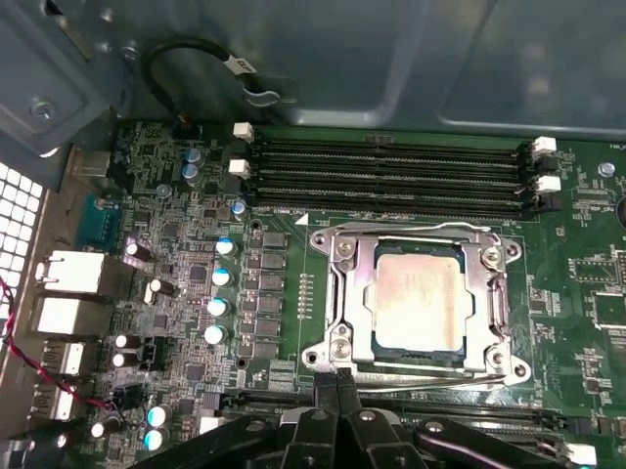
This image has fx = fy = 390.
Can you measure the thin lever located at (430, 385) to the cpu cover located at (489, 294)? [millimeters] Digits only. 49
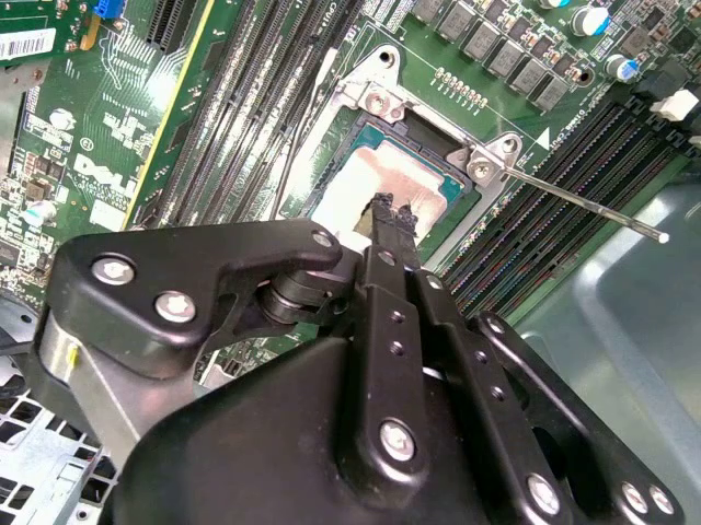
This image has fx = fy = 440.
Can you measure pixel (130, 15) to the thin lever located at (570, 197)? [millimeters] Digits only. 154
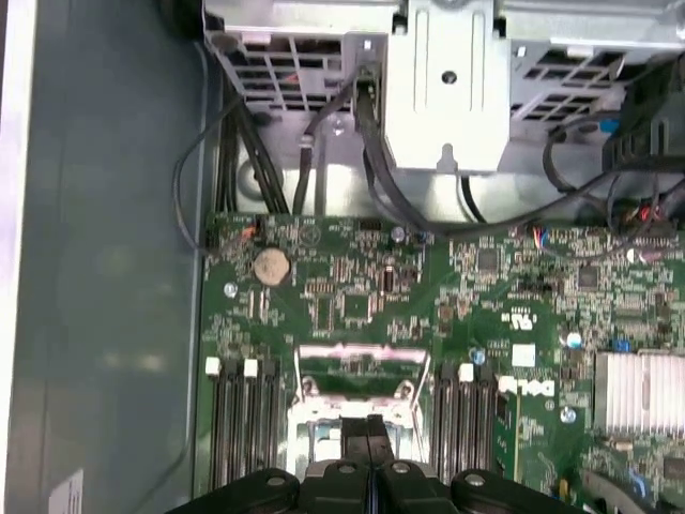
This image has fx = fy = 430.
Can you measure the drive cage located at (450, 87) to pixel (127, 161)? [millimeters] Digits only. 126
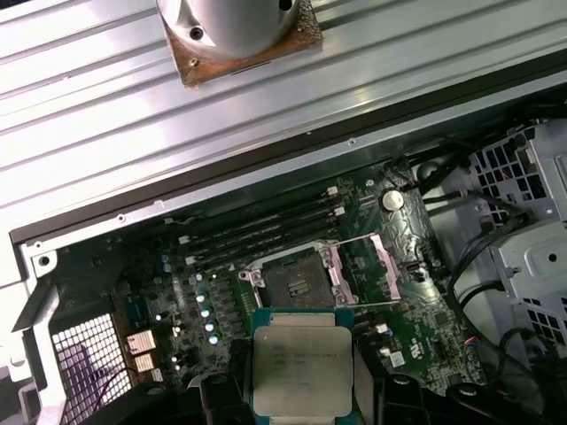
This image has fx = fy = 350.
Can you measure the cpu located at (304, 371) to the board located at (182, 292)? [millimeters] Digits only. 220
